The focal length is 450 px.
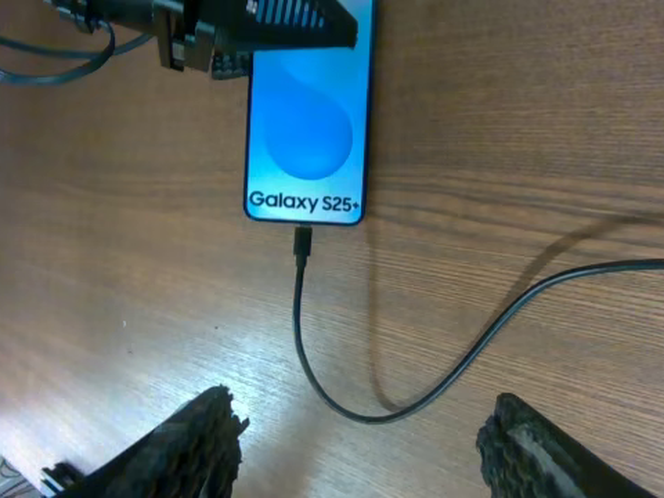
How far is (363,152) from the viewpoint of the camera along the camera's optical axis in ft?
0.93

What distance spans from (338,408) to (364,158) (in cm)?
16.9

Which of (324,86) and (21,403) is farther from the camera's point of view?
(21,403)

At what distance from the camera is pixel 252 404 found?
359 millimetres

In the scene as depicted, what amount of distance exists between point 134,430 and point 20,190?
38.3 cm

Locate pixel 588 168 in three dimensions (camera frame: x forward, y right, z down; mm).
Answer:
(215, 128, -41)

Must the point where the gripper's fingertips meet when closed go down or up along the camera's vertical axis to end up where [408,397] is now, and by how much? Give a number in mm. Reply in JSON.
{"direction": "down", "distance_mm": 57}

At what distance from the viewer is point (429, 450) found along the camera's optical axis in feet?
0.87

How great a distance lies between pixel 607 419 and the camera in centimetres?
20.9

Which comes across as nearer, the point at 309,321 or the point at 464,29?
the point at 464,29

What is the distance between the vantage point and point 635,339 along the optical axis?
202mm

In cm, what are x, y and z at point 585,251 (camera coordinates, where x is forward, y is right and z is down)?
(21.5, 12.7, 0.1)

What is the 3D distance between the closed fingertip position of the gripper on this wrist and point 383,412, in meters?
0.21

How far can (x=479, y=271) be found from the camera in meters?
0.25

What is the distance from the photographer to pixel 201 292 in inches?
15.64

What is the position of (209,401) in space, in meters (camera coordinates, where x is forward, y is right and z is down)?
(0.087, -0.023, 0.029)

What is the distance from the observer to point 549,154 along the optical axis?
0.741ft

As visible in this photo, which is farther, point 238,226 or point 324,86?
point 238,226

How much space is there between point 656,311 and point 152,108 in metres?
0.44

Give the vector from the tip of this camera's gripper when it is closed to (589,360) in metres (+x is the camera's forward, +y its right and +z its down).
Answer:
(0.119, 0.122, 0.021)

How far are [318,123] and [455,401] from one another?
189 millimetres

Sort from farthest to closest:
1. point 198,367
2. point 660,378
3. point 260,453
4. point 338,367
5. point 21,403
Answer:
point 21,403
point 198,367
point 260,453
point 338,367
point 660,378

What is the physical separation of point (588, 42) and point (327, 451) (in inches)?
11.63

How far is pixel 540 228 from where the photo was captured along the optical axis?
22.9 centimetres

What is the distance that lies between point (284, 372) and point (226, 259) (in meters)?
0.11

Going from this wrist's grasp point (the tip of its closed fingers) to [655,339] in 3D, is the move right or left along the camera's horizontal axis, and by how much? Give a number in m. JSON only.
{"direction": "right", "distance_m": 0.144}

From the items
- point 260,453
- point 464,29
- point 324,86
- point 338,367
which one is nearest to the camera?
point 464,29
